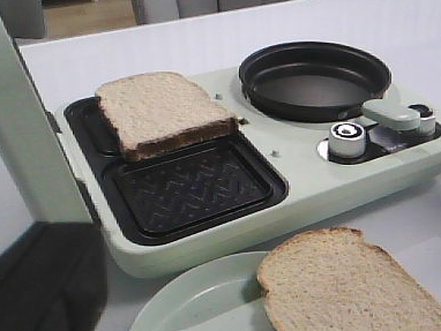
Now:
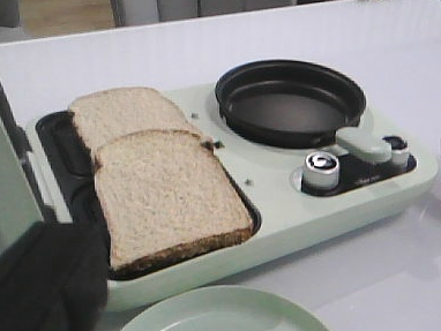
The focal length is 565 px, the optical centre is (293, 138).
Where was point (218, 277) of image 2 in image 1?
[249, 246]
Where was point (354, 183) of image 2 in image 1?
[382, 151]
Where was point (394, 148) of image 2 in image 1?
[421, 115]
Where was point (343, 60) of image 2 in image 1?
[364, 43]
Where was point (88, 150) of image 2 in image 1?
[115, 130]
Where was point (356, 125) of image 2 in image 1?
[381, 97]
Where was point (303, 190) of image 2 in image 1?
[329, 159]
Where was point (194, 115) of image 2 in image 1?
[218, 96]
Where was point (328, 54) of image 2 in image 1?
[349, 39]
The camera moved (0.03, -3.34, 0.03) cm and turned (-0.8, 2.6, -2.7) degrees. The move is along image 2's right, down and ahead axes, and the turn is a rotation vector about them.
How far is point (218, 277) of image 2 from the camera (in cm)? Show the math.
Match in image 1: (249, 246)
Lens distortion: small
With the camera's turn undone = (249, 246) rotated by (0.8, -2.6, 2.7) degrees = (218, 236)
Shift in y = 236 - 277 = -41 px
Pixels from centre = 236 - 138 = 98 px
Depth = (focal length * move down - pixels from centre * move ahead) / shift = (565 * (-3.34) - 98 * 0.03) / (-41) = (-1887.1 - 2.94) / (-41) = -1890.04 / (-41) = 46.1 cm
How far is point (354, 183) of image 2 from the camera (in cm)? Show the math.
Match in image 1: (382, 151)
Lens distortion: small
With the camera's turn undone = (382, 151) rotated by (0.8, -2.6, 2.7) degrees = (355, 147)
Shift in y = 147 - 183 = -36 px
Pixels from centre = 147 - 138 = 9 px
Depth = (focal length * move down - pixels from centre * move ahead) / shift = (565 * (-3.34) - 9 * 0.03) / (-36) = (-1887.1 - 0.27) / (-36) = -1887.37 / (-36) = 52.4 cm
